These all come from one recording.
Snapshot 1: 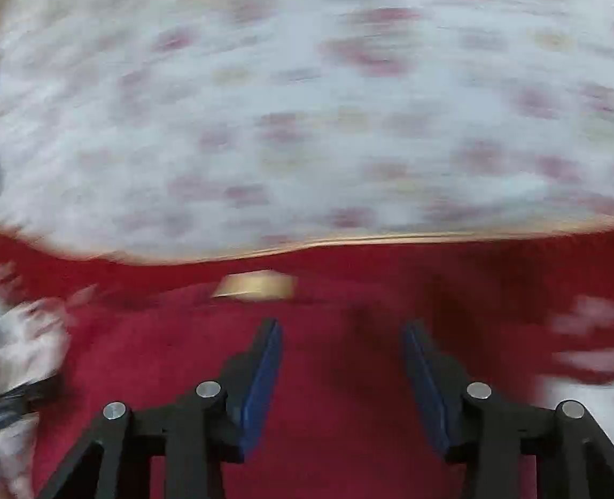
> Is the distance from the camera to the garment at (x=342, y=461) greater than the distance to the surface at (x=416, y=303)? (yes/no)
No.
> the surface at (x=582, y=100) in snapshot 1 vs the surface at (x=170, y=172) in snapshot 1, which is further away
surface at (x=170, y=172) in snapshot 1
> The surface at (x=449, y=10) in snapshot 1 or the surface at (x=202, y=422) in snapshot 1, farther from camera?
surface at (x=449, y=10) in snapshot 1
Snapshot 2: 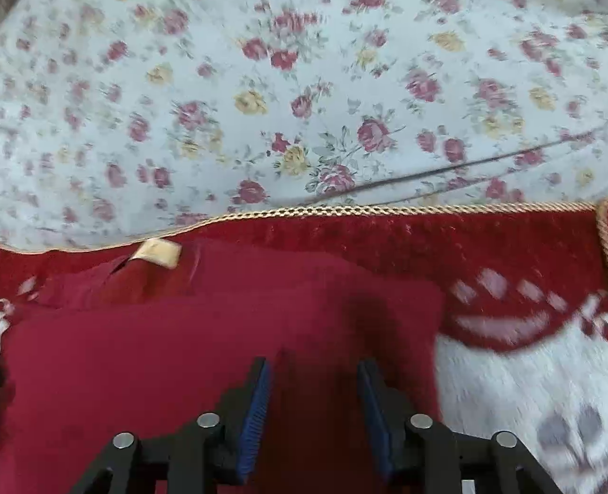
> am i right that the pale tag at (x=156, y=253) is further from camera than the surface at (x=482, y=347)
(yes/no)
Yes.
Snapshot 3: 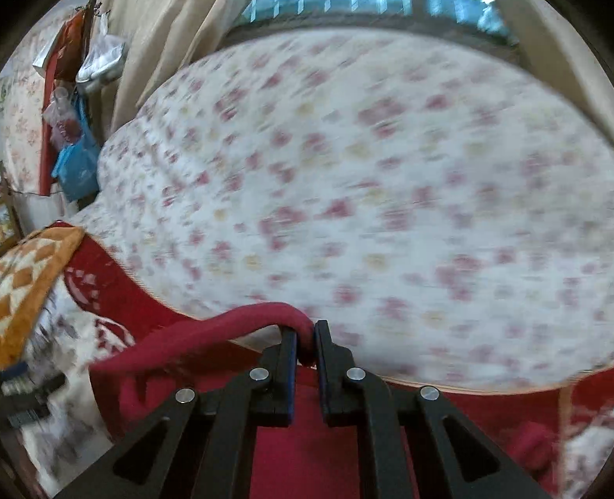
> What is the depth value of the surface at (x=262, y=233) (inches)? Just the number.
13.0
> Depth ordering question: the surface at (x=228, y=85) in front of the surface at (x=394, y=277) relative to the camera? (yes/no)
No.
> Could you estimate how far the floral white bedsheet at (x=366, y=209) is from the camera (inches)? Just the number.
11.5
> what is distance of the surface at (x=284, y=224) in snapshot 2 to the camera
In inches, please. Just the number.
9.9
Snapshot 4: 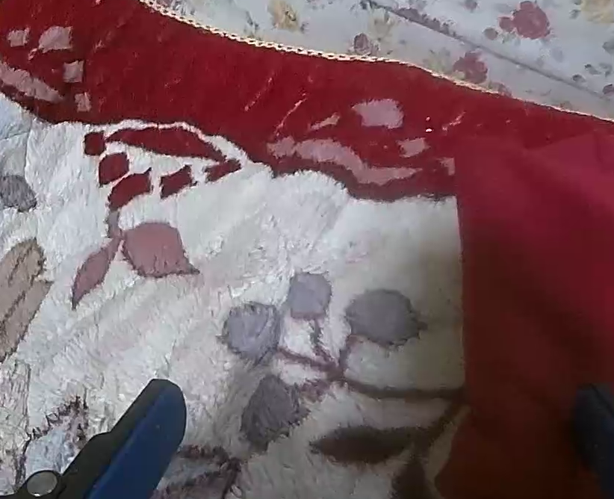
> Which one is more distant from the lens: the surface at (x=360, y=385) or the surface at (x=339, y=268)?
surface at (x=339, y=268)
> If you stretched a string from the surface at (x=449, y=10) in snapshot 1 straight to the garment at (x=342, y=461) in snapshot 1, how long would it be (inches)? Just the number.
12.2
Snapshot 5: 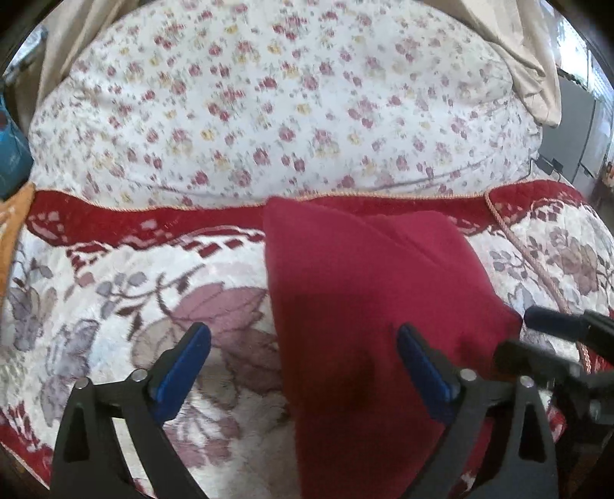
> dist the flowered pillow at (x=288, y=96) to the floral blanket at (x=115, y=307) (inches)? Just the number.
16.4
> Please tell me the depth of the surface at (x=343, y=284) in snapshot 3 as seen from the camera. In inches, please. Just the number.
11.6
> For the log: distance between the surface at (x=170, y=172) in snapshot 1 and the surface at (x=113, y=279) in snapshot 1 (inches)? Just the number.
6.7
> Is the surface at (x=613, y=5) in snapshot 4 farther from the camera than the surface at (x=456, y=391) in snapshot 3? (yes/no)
No.
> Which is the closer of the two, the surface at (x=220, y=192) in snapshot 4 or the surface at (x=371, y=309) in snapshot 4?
surface at (x=371, y=309) in snapshot 4
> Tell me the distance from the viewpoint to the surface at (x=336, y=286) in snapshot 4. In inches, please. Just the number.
7.0
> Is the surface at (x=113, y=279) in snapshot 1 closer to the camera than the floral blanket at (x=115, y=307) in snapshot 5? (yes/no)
No.
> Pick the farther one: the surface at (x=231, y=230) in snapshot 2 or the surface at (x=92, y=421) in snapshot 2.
surface at (x=231, y=230) in snapshot 2
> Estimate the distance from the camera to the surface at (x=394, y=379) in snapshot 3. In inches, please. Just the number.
10.9
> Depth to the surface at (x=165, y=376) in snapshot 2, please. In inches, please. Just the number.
5.3
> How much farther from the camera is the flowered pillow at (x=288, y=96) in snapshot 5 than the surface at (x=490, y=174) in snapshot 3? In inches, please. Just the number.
4.0
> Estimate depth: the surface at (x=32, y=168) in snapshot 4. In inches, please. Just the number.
10.1
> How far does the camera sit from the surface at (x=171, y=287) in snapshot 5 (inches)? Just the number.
8.9
